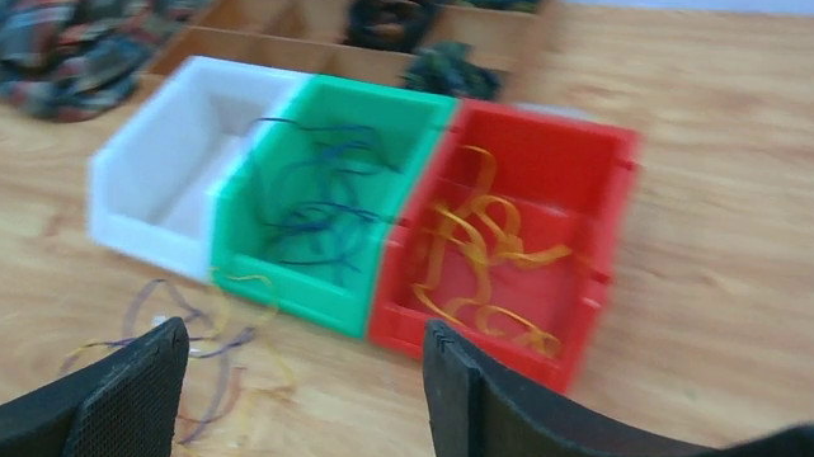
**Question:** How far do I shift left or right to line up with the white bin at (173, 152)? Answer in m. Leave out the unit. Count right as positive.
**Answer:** -0.130

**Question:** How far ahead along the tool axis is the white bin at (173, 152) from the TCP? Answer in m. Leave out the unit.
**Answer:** 0.301

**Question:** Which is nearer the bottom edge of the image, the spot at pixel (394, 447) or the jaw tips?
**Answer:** the spot at pixel (394, 447)

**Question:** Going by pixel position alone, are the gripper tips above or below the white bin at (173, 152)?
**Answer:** below

